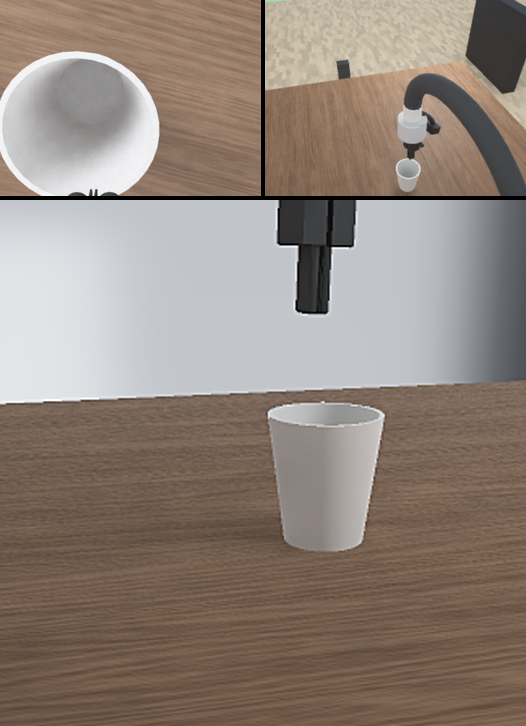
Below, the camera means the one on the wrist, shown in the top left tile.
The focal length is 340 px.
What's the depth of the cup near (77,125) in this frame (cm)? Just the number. 24.1
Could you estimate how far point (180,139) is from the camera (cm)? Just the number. 26.0
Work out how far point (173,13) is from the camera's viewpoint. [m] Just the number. 0.235
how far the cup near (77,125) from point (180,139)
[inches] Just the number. 3.2
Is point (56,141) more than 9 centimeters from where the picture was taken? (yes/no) Yes.
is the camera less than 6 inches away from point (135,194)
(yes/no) No.
